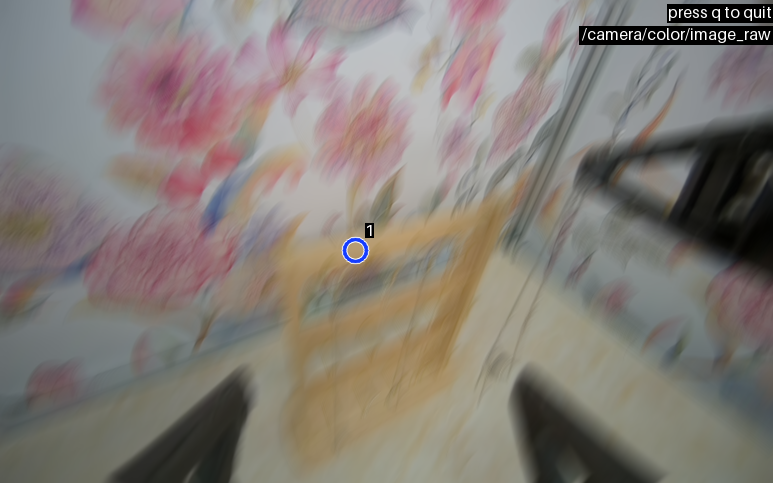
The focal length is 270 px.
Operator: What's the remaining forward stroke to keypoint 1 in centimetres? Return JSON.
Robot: {"value_cm": 12.2}
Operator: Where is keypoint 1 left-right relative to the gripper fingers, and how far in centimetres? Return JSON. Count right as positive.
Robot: {"right_cm": -2.2}
